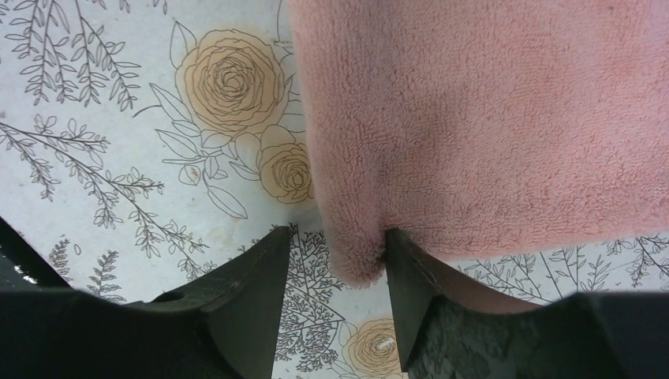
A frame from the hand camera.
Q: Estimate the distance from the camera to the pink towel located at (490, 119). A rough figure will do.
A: 0.14 meters
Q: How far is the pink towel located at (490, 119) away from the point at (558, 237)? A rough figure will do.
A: 0.07 meters
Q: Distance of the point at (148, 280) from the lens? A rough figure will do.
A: 0.16 meters
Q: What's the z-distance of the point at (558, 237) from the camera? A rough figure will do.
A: 0.16 meters
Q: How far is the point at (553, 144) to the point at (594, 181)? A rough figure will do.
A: 0.03 meters
